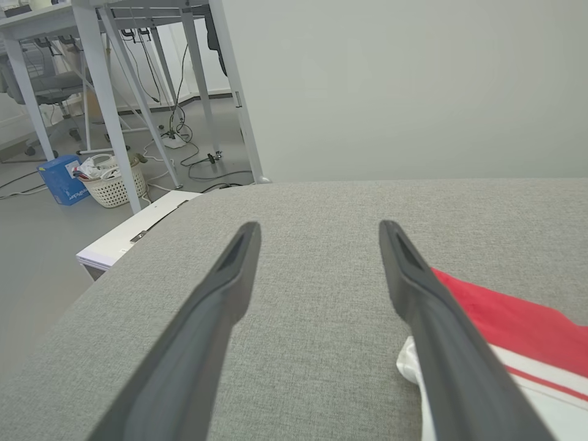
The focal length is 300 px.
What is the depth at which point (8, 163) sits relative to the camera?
8.237 ft

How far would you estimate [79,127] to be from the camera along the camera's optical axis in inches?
96.89

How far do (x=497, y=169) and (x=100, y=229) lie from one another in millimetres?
1443

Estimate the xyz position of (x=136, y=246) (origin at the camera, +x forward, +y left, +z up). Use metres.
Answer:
(0.427, 0.220, -0.036)

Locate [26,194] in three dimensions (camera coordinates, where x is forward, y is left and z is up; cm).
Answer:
(186.7, 166.5, 16.2)

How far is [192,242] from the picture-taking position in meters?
0.378

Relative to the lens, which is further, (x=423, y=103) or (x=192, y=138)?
(x=192, y=138)

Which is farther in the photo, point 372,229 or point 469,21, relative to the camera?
point 469,21

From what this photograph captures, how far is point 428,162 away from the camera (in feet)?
2.045

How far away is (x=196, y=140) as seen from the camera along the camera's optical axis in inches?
79.93

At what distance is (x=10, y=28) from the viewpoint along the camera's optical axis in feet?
3.743

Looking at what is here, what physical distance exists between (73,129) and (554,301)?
313.8 centimetres

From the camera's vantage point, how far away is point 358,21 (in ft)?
1.678

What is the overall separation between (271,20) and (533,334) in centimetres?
62.2

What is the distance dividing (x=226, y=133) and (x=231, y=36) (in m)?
1.488

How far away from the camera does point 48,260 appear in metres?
1.185

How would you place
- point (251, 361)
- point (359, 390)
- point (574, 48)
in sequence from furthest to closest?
1. point (574, 48)
2. point (251, 361)
3. point (359, 390)

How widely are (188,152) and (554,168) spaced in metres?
1.772

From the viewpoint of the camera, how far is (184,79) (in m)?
2.804

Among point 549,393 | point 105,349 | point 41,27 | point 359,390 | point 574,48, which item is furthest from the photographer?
point 41,27

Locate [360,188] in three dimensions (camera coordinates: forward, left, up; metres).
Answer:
(0.413, -0.093, 0.045)

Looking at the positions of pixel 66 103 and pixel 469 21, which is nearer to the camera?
pixel 469 21

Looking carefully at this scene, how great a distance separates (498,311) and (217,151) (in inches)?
64.76
